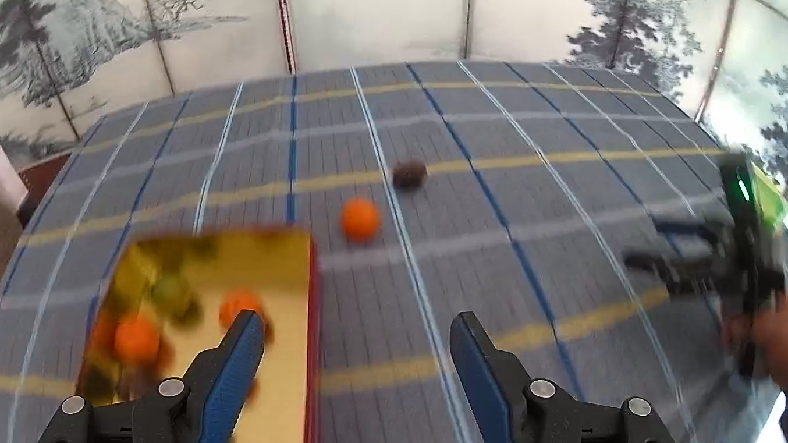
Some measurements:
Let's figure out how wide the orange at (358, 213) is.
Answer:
3.5 centimeters.
